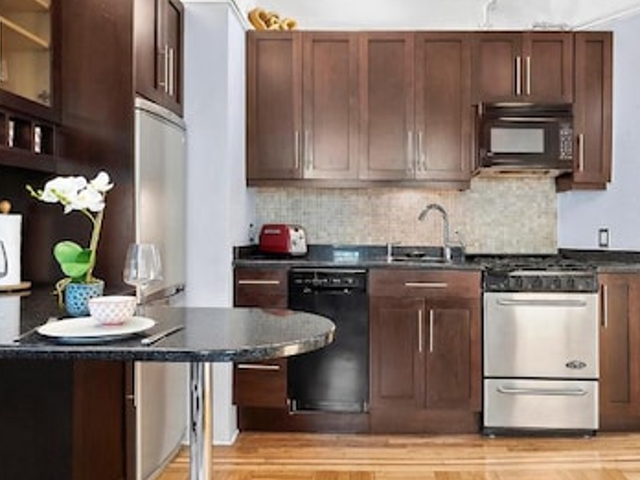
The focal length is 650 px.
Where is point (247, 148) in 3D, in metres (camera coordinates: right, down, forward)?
(-0.42, -0.54, 3.86)

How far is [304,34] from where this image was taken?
3.82 metres

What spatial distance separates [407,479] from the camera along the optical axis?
2.87 meters

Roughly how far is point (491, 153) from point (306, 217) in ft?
4.06

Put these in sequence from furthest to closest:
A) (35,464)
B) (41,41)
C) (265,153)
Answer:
(265,153) → (41,41) → (35,464)

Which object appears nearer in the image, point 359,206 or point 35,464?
point 35,464

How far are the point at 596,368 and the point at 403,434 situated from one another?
109cm

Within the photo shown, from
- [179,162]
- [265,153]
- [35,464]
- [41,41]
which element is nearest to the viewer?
[35,464]

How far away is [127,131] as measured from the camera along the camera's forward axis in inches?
107

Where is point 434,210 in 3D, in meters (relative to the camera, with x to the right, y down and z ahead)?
(0.75, -0.19, 4.13)

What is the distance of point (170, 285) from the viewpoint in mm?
3102

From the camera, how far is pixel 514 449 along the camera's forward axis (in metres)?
3.23

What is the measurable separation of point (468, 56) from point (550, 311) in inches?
61.1

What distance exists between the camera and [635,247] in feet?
11.9

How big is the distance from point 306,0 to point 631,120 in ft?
7.07

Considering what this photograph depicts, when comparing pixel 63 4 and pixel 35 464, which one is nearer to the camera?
pixel 35 464

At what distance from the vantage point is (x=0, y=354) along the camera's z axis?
1.37 metres

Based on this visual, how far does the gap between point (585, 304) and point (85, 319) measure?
2625 millimetres

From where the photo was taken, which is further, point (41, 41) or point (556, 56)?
point (556, 56)

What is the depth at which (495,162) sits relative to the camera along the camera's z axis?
3677 millimetres

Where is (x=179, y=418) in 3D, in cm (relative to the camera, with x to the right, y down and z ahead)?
(-66, 85, 318)

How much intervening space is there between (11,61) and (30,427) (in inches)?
49.1

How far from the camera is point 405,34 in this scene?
3776 millimetres
